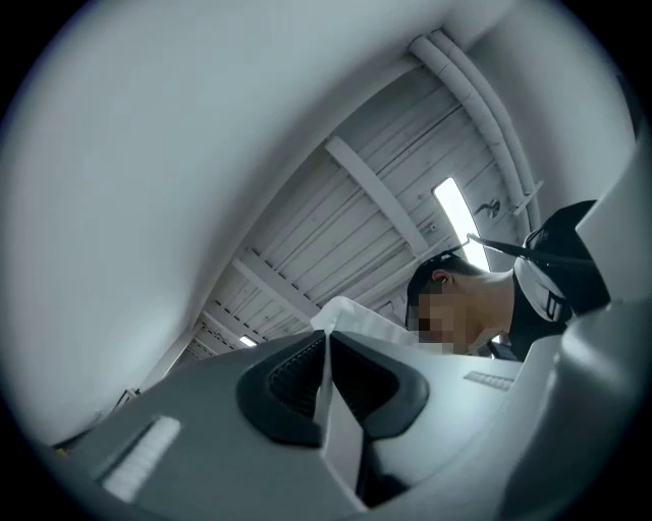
estimated depth of point [254, 303]: 2.66 m
estimated depth of point [276, 222]: 1.97 m
estimated depth of point [314, 299]: 2.42 m
estimated depth of point [377, 305]: 2.29 m
